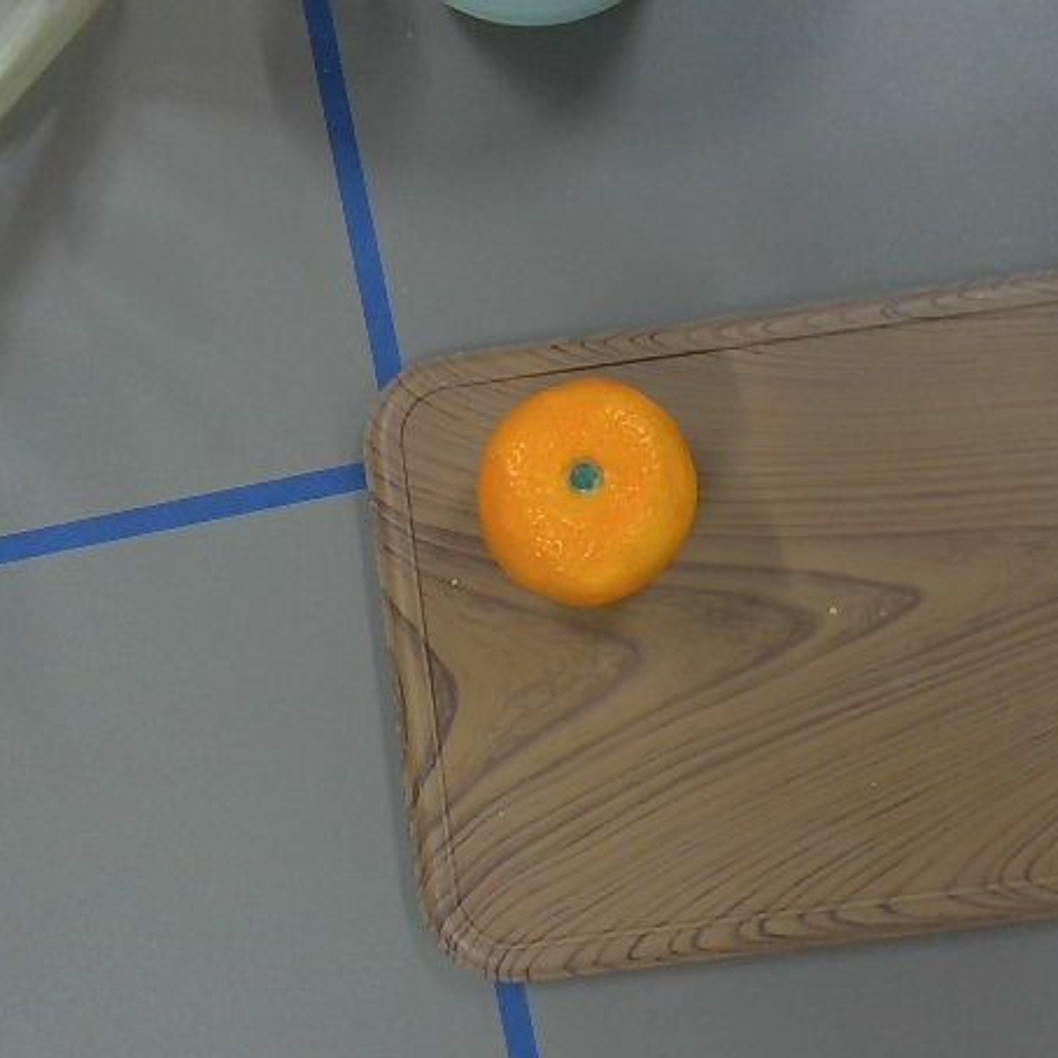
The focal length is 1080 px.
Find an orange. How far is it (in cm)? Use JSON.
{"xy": [583, 471], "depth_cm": 33.2}
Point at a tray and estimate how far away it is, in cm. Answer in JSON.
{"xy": [910, 697], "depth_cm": 37.0}
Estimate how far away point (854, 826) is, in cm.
36.6
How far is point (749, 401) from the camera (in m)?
0.384
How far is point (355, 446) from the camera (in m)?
0.396
